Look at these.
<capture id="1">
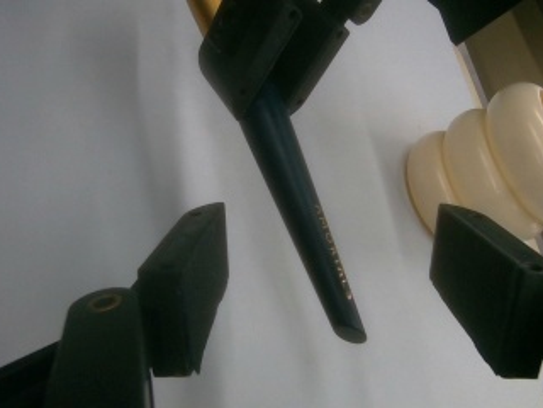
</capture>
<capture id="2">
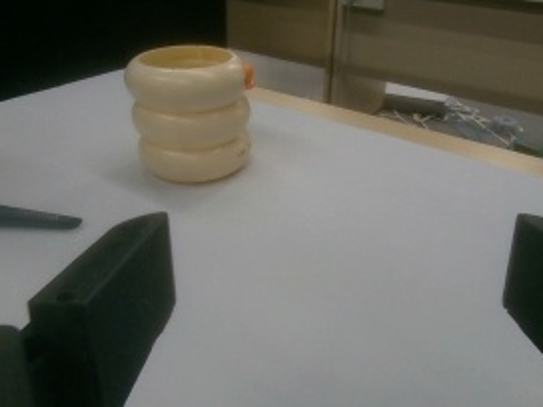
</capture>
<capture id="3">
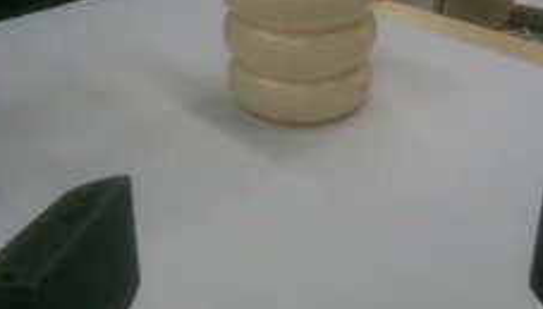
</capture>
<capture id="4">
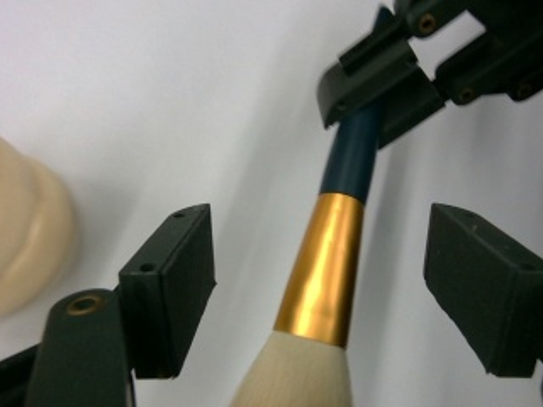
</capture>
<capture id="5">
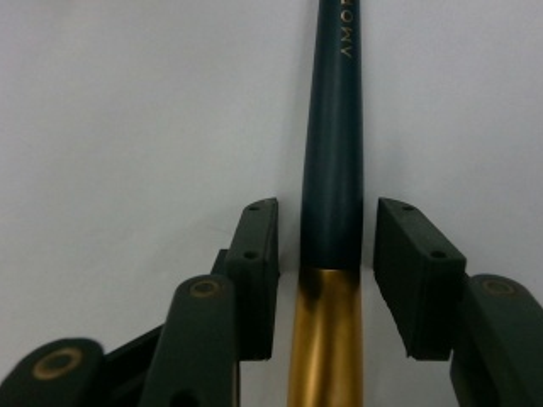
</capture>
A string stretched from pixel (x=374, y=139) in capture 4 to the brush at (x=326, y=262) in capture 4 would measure 2.0 in.
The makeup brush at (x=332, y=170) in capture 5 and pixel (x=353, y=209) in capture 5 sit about 0.4 in from each other.
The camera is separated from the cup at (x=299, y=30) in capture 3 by 12.2 in.
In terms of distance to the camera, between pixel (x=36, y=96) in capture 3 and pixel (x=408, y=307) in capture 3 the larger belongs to pixel (x=36, y=96) in capture 3.
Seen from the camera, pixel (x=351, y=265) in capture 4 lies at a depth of 4.5 in.
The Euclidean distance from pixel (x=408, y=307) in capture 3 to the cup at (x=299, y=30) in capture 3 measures 6.7 in.
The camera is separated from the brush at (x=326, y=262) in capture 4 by 4.3 in.
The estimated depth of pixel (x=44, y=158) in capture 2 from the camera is 16.8 in.
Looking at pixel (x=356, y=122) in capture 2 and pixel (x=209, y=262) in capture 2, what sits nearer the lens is pixel (x=209, y=262) in capture 2.
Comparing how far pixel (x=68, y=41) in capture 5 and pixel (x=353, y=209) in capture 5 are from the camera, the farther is pixel (x=68, y=41) in capture 5.
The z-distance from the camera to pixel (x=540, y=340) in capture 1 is 2.7 in.
